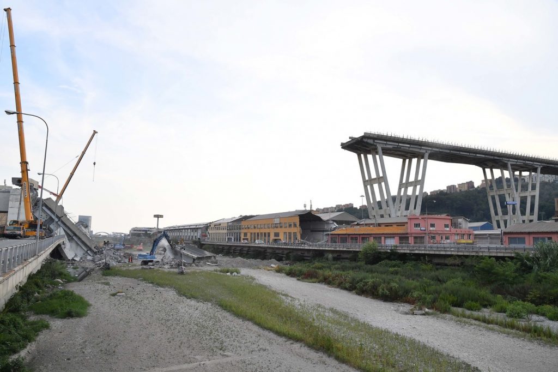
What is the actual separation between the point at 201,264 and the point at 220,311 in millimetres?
39300

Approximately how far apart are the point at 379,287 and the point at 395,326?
11.1m

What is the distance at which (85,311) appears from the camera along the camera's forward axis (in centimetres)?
2133

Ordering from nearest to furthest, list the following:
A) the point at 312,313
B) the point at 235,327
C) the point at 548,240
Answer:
the point at 235,327 < the point at 312,313 < the point at 548,240

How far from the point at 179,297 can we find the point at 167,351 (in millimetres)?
13401

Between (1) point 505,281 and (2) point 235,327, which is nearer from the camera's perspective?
(2) point 235,327

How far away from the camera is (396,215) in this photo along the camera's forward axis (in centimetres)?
7525

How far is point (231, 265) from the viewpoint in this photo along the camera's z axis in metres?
60.9

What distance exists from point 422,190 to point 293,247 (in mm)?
31499

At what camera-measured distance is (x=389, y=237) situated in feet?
195

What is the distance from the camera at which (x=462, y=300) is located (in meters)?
27.0

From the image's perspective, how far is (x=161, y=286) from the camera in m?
33.5

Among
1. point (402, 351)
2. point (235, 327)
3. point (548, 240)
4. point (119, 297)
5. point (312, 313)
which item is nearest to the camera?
point (402, 351)

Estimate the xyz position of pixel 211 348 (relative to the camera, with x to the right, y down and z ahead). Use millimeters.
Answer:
(-2884, 6915, 15312)

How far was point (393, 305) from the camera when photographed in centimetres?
2831

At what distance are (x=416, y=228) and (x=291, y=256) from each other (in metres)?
22.5

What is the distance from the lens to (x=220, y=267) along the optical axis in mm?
56000

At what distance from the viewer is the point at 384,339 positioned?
17.6 m

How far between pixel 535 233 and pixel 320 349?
1593 inches

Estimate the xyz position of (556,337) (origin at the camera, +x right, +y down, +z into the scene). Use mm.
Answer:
(13983, 7616, 18141)

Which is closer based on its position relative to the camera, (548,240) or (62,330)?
(62,330)

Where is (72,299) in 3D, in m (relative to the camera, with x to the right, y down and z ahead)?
(-13.48, 7.39, 23.55)
